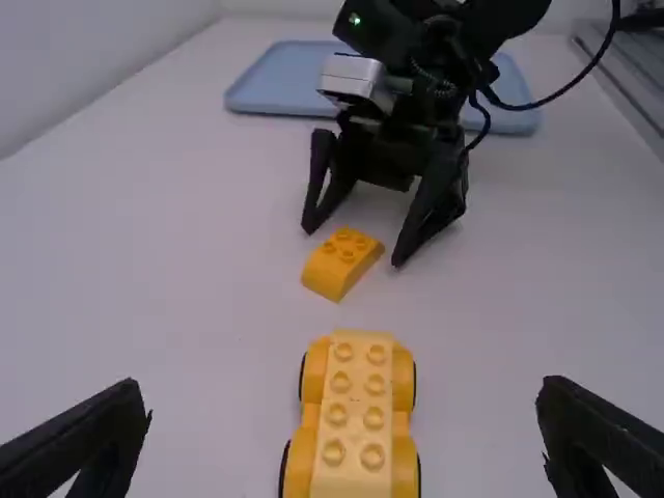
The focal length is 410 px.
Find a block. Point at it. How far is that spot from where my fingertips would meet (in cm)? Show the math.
Where the fingertips would meet: at (342, 399), depth: about 9.5 cm
Block: at (347, 256), depth: about 27.5 cm
Ahead = object depth - fingertip depth = 27.5 - 9.5 = 18.0 cm
Right of the fingertips: about 0.4 cm
Down from the fingertips: about -3.2 cm
Straight-line distance = sqrt(ahead^2 + right^2 + down^2) = sqrt(18.0^2 + 0.4^2 + (-3.2)^2) = 18.3 cm
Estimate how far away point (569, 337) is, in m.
0.256
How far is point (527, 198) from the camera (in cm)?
36.9
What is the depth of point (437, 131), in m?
0.281
